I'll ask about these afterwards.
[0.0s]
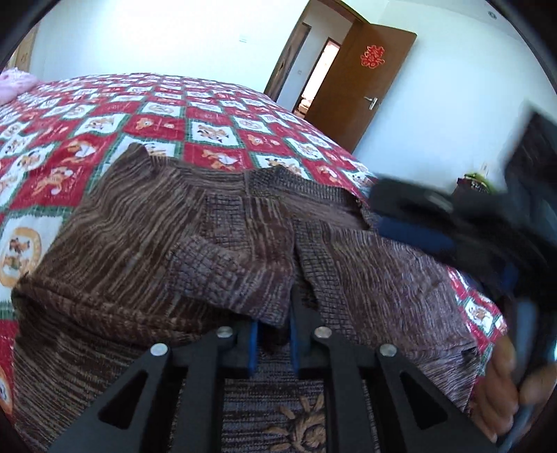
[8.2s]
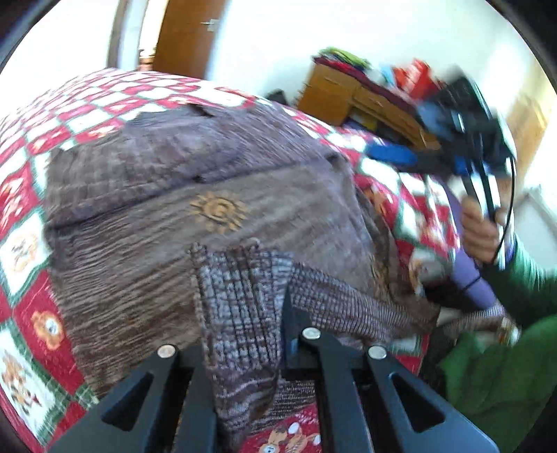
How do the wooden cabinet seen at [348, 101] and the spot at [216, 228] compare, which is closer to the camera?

The spot at [216, 228]

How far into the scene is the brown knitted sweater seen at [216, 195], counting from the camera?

21 centimetres

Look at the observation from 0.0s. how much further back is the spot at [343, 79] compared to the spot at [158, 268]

181 centimetres

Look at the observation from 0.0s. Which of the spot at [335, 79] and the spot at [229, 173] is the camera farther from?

The spot at [335, 79]

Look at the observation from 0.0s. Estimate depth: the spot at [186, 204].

15 centimetres

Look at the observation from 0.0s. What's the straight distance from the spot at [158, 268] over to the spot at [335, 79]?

286 centimetres

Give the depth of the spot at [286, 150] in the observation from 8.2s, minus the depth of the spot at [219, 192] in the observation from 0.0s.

11 centimetres

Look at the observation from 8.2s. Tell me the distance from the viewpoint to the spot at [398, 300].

22 centimetres

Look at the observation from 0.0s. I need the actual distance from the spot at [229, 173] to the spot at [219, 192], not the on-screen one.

4 centimetres

